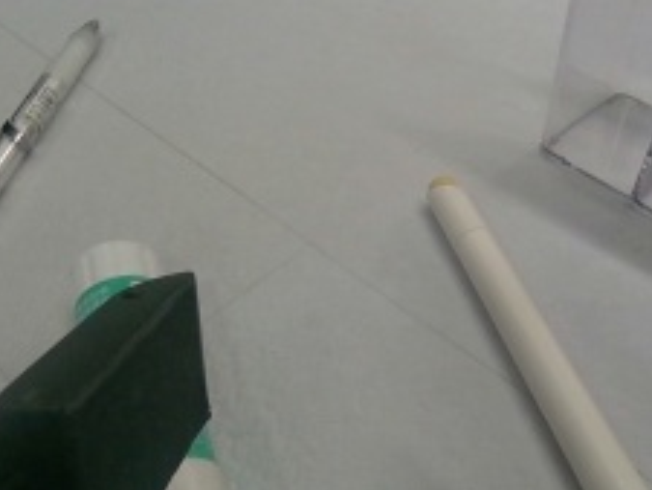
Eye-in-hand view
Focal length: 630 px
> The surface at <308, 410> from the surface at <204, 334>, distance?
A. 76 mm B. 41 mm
B
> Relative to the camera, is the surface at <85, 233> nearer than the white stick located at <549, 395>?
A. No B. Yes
A
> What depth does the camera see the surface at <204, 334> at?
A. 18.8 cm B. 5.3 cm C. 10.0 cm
A
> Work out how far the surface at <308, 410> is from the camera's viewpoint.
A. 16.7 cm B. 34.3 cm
A
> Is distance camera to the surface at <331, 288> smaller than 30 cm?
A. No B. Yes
B
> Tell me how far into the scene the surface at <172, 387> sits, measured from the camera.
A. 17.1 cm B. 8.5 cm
B
